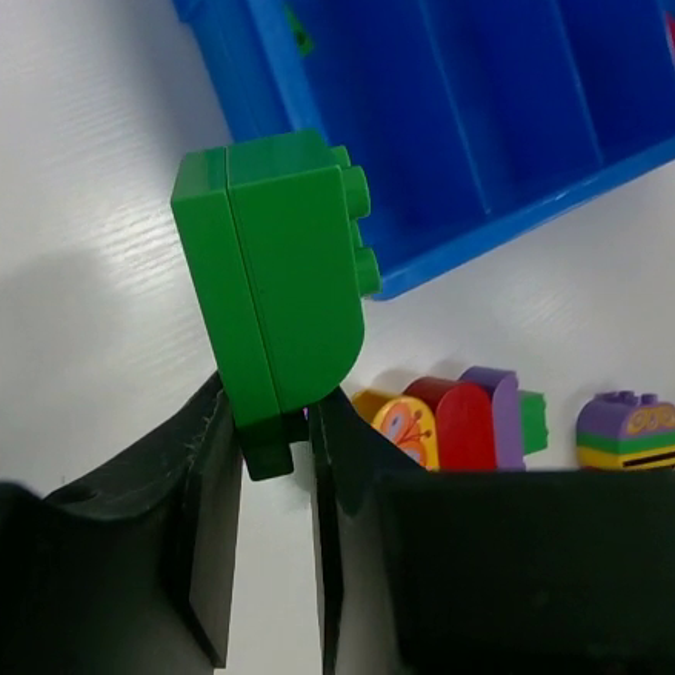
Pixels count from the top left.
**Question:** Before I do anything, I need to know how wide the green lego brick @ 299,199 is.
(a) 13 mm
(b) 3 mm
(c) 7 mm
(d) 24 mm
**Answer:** d

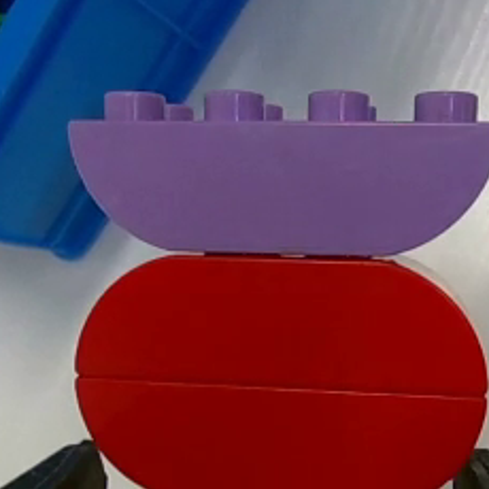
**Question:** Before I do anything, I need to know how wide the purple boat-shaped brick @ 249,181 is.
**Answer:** 18 mm

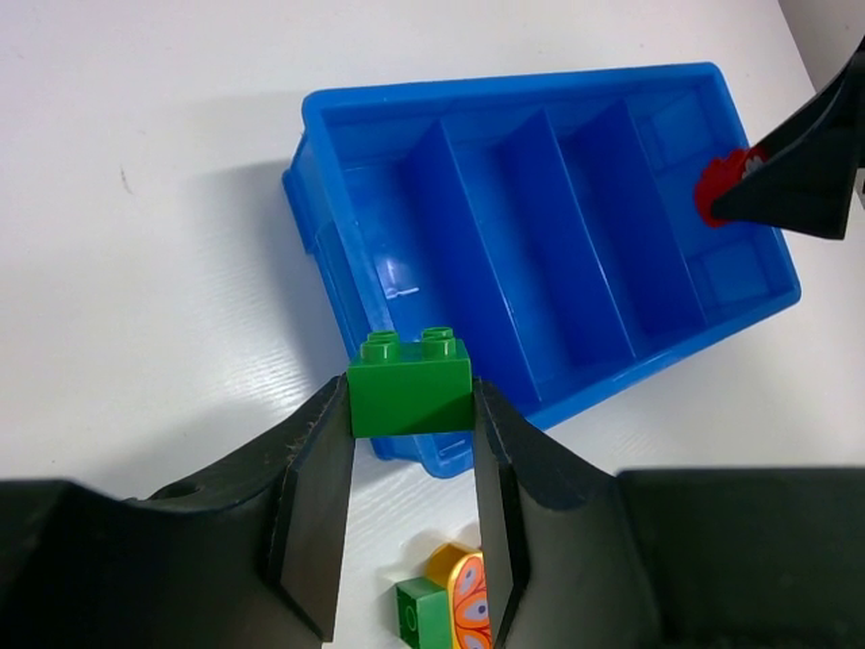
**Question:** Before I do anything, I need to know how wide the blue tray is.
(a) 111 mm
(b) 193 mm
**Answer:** b

